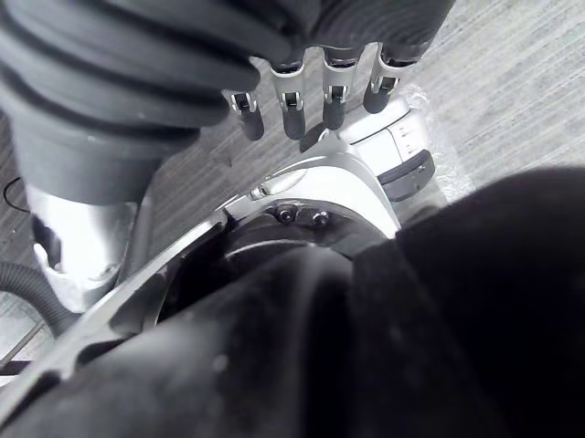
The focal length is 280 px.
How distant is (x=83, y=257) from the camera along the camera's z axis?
15.0 centimetres

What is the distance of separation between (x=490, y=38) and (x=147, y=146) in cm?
74.1

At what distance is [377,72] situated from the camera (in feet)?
0.426

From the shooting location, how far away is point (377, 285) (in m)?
0.065

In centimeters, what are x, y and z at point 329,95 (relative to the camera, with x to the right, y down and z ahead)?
(2.8, -8.5, 17.4)

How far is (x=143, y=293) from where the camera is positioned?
0.180 ft

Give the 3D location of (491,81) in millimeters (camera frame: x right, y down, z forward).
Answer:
(420, -304, 561)

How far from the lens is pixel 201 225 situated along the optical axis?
4.52 inches

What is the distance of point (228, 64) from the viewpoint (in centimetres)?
6.0

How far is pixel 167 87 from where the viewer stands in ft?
0.178

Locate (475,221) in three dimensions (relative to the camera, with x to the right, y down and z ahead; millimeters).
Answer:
(43, -2, 63)

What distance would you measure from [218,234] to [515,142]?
71.6 centimetres

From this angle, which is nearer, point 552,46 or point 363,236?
point 363,236

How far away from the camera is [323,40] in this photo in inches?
3.14

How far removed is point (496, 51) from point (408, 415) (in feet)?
2.456

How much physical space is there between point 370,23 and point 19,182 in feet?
3.642

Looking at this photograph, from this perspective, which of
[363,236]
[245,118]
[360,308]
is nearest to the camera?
[360,308]

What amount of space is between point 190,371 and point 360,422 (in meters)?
0.030

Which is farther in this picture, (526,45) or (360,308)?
(526,45)

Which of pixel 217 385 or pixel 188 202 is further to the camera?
pixel 188 202

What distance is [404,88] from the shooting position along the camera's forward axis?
0.591 m

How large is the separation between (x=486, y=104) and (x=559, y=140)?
16.9 centimetres

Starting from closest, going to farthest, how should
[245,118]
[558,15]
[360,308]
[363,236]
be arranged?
[360,308]
[363,236]
[245,118]
[558,15]
